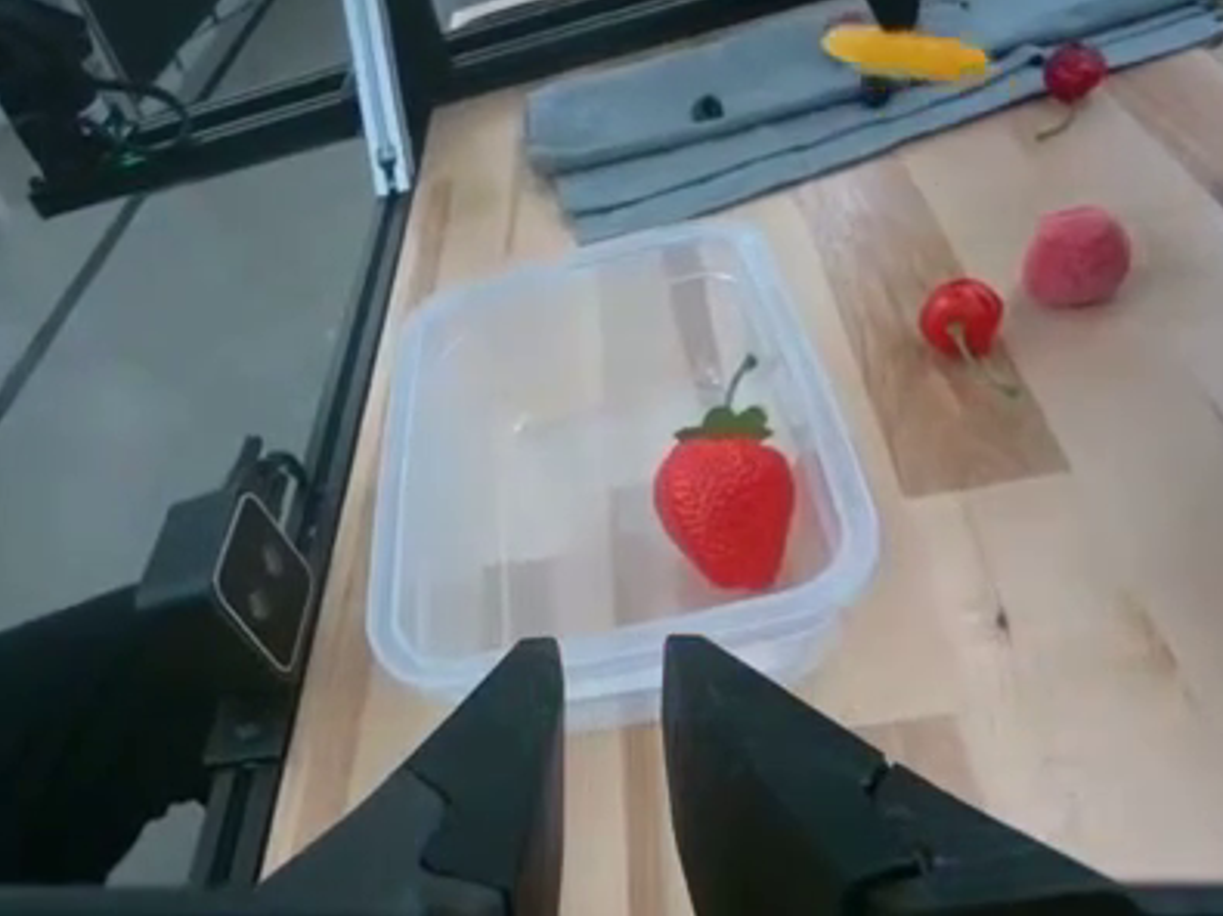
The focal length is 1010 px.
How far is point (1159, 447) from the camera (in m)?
0.281
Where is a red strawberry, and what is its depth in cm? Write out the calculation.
Position in the image: (729, 505)
Endpoints: (654, 506), (789, 461)
Apparent size = √((789 − 654)² + (506 − 461)²) = 142 px
Actual size ≈ 3.8 cm
Depth = focal length × actual size / apparent size = 1010 × 3.8 / 142 = 27.0 cm
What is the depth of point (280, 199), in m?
2.880
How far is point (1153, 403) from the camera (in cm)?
29.3
